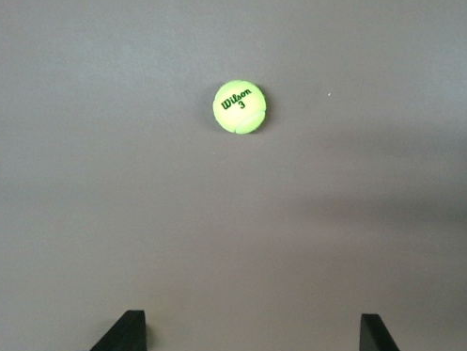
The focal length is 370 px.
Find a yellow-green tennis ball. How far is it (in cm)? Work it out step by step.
Pixel: (239, 104)
Edges: (239, 80), (239, 133)
Apparent size = 133 - 80 = 53 px
Physical size ~ 6.6 cm
Distance from the camera = focal length * physical size / apparent size = 370 * 6.6 / 53 = 46.1 cm
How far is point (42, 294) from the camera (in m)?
0.60
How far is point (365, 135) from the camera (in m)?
0.52
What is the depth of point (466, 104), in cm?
50.3
